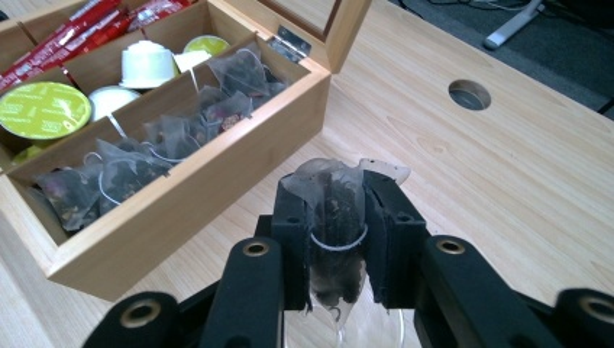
Tell me how far into the scene the spot at pixel (411,303) sits, measured from the camera. Report lengths in centimetres. Roughly is fine. Tell me briefly.
=> I'd estimate 8 centimetres.
How much is the distance from the spot at pixel (595,131) to the spot at pixel (606,174)? Report lengths in centimetres. Roughly is fine. Tell me briefly.
=> 6 centimetres
please estimate depth for the spot at pixel (520,176)
Report lengths in centimetres. Roughly is fine. Tell me briefly.
=> Estimated at 31 centimetres.
what's the real distance the spot at pixel (411,303) to the spot at pixel (520,176)
Report lengths in centimetres. Roughly is fine. Tell me briefly.
=> Best guess: 29 centimetres.
what is distance between the spot at pixel (390,325) and the spot at pixel (135,231)
Report lengths in centimetres. Roughly is fine. Tell me briefly.
=> I get 19 centimetres.
Could you check if the spot at pixel (294,123) is closer to the camera than 11 centimetres? Answer yes or no.
=> no
Which one is farther, camera-wise: the spot at pixel (390,325) or the spot at pixel (606,174)? Tell me briefly.
=> Probably the spot at pixel (606,174).
How far does the camera sit from the spot at pixel (595,131)? Report lengths in centimetres. Roughly is fine. Tell me briefly.
=> The camera is 35 centimetres from the spot at pixel (595,131).
